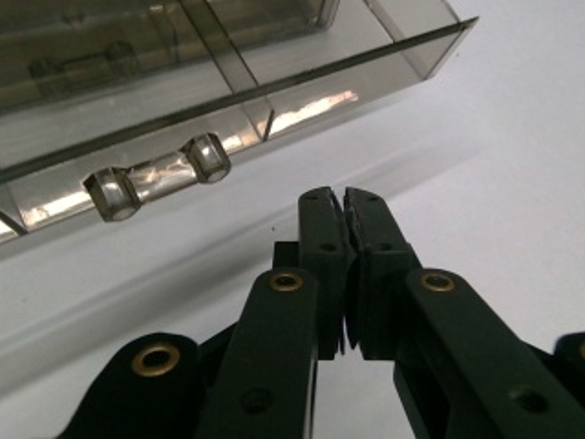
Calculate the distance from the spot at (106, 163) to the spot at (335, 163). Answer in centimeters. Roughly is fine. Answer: roughly 10 centimeters
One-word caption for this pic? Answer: Gripper
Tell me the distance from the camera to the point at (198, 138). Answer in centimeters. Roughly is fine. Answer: roughly 10 centimeters
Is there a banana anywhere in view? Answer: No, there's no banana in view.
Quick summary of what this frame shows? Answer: A black two-finger gripper with its jaws together is near a smoky see-through plastic box with a bar handle, on a white surface.
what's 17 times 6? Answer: 17 times 6 is 102.
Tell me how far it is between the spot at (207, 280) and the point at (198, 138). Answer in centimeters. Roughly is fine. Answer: roughly 6 centimeters
